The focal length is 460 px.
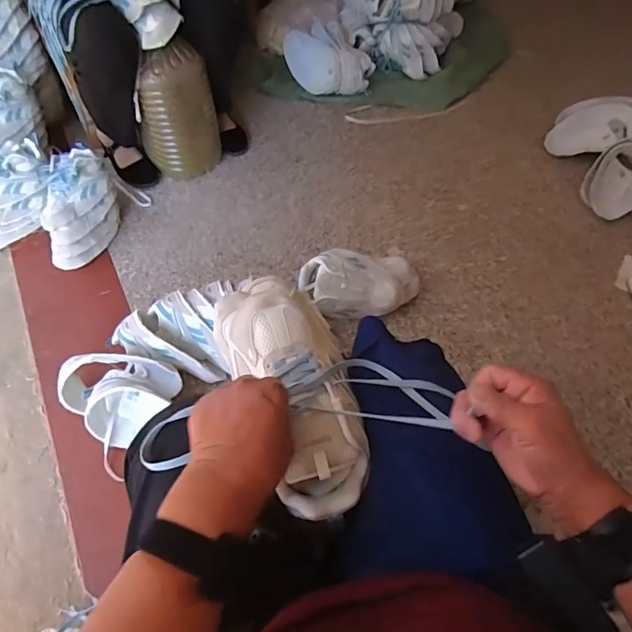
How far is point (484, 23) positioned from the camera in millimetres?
1605

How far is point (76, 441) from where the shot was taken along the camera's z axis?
0.84 m

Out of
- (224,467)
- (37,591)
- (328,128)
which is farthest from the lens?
(328,128)

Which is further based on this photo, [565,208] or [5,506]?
[565,208]

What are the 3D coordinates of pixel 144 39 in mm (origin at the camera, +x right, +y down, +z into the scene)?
(-344, -554, 922)

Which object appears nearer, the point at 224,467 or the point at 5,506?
the point at 224,467

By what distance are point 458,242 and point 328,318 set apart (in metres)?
0.39

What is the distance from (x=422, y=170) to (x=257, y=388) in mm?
1116

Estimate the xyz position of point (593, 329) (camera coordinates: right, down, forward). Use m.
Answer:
(0.611, 0.029, 1.012)

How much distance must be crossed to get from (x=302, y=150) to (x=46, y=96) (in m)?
0.70

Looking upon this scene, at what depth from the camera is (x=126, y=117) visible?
1072 millimetres

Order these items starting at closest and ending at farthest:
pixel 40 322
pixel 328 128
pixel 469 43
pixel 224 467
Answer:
pixel 224 467, pixel 40 322, pixel 328 128, pixel 469 43

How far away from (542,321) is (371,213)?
48.5 centimetres

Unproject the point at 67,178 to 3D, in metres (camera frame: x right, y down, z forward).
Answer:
(-0.554, -0.307, 1.026)

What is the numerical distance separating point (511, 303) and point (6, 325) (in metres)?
1.12

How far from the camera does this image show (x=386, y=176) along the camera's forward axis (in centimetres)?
124.6

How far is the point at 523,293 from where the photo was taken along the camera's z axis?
106.2 centimetres

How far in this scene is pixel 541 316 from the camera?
1.03 metres

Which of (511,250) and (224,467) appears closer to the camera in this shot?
(224,467)

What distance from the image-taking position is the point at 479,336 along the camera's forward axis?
100.8cm

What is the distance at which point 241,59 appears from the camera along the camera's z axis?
152.5 cm

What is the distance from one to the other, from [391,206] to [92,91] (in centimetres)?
74.0

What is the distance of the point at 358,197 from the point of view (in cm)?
121.3
